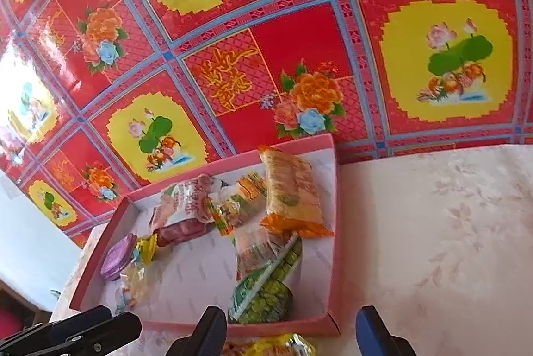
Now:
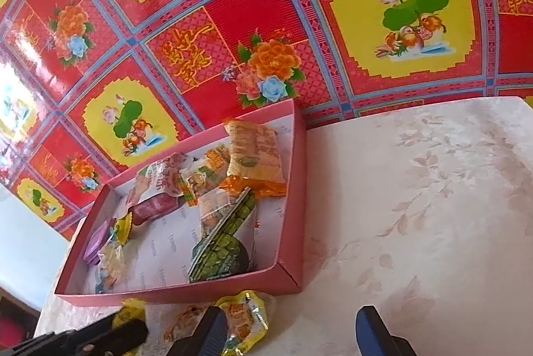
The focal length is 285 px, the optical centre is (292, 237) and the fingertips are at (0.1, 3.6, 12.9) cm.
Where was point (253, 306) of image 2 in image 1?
[300, 350]
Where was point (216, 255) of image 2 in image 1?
[265, 302]
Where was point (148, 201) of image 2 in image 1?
[176, 225]
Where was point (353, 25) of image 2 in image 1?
[399, 67]
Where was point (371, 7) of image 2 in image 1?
[419, 50]
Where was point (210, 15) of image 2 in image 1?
[255, 39]
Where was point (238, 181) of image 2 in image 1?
[279, 220]
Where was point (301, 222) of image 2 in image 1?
[340, 266]
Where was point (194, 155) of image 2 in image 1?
[222, 178]
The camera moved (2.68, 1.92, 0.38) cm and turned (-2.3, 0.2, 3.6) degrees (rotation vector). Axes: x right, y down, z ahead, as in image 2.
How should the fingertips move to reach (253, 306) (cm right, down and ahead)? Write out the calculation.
In image 1: (300, 350)
Lens distortion: small
With the camera's turn undone = (300, 350) rotated by (2.3, -0.2, -3.6) degrees = (306, 336)
Disparity in x = 306 - 253 = 53 px
Pixels from centre = 306 - 292 = 14 px
Depth = (focal length × move right - pixels from centre × move ahead) / disparity = (285 × 2.68 - 14 × 0.38) / 53 = (763.8 - 5.32) / 53 = 758.48 / 53 = 14.3 cm
Right of the camera = (x - centre x) × depth / focal length = (253 - 292) × 14.3 / 285 = -2.0 cm
Down from the camera = (y - centre y) × depth / focal length = (306 - 237) × 14.3 / 285 = 3.5 cm
Offset = (right, down, depth) - fingertips = (-2.0, 3.5, 14.3) - (0.1, 3.6, 12.9) = (-2.1, -0.1, 1.4) cm
If I closed now, would that point be between the fingertips? maybe
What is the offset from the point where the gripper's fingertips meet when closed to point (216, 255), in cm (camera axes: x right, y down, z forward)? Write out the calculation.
In image 1: (265, 302)
Lens distortion: small
With the camera's turn undone = (265, 302) rotated by (2.3, -0.2, -3.6) degrees = (268, 292)
Disparity in x = 268 - 216 = 52 px
Pixels from centre = 268 - 292 = -24 px
Depth = (focal length × move right - pixels from centre × move ahead) / disparity = (285 × 2.68 - (-24) × 0.38) / 52 = (763.8 - (-9.12)) / 52 = 772.92 / 52 = 14.9 cm
Right of the camera = (x - centre x) × depth / focal length = (216 - 292) × 14.9 / 285 = -4.0 cm
Down from the camera = (y - centre y) × depth / focal length = (255 - 237) × 14.9 / 285 = 0.9 cm
Offset = (right, down, depth) - fingertips = (-4.0, 0.9, 14.9) - (0.1, 3.6, 12.9) = (-4.1, -2.7, 2.0) cm
If I closed now, would that point be between the fingertips? no
